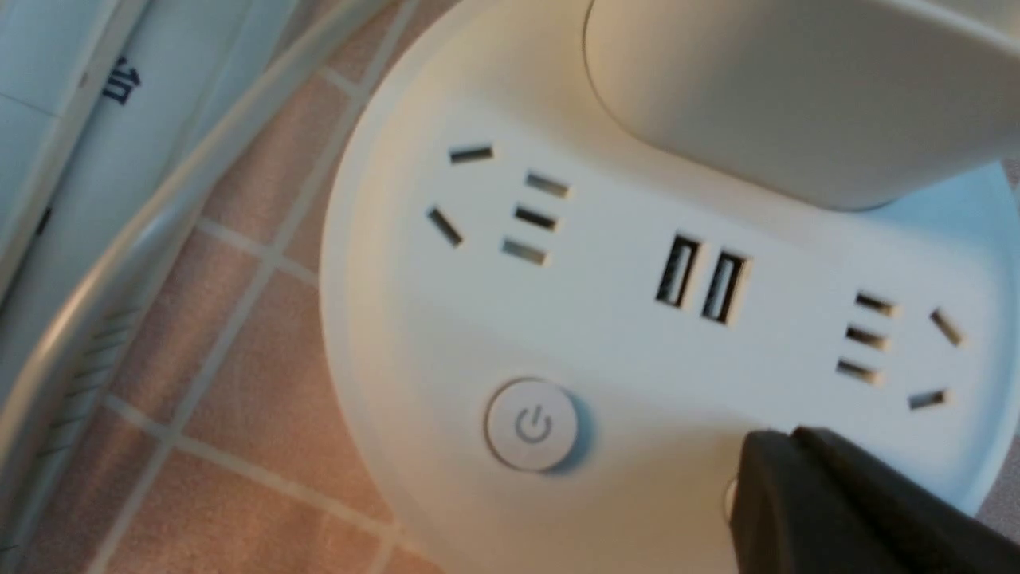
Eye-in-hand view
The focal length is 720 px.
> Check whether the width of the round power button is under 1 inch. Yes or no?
yes
